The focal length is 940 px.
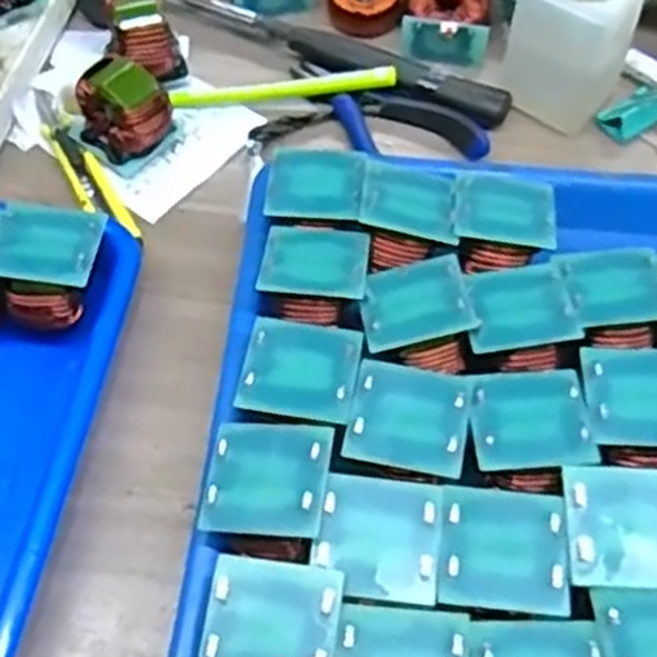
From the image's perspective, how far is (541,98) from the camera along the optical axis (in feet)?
1.734

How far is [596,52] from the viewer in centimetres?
48.3

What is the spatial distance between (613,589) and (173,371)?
0.218 metres

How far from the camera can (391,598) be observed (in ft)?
1.130

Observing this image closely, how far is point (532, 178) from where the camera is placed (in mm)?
464

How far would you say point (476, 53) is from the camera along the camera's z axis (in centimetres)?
55.2

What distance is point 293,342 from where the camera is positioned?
15.78 inches

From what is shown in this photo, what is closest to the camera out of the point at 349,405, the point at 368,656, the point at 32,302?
the point at 368,656

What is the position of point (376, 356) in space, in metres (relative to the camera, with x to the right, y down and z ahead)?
(0.020, 0.012, 0.399)

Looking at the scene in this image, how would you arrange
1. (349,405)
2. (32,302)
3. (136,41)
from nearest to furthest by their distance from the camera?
1. (349,405)
2. (32,302)
3. (136,41)

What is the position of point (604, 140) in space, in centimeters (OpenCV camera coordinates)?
(15.8, -10.8, 53.3)

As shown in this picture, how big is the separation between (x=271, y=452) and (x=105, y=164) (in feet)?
0.728

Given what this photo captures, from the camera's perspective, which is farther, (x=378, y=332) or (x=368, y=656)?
(x=378, y=332)

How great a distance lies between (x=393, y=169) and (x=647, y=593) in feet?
0.720

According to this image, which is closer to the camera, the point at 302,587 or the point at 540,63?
the point at 302,587

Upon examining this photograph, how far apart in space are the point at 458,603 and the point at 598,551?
2.21 inches

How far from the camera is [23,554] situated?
369 mm

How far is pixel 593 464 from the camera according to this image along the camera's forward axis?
1.212 feet

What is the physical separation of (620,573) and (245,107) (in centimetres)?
32.9

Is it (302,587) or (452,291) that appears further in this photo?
(452,291)

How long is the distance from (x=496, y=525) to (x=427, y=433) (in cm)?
4.4

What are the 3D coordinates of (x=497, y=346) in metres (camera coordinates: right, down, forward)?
(0.071, 0.007, 0.399)

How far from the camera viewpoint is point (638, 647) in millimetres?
335
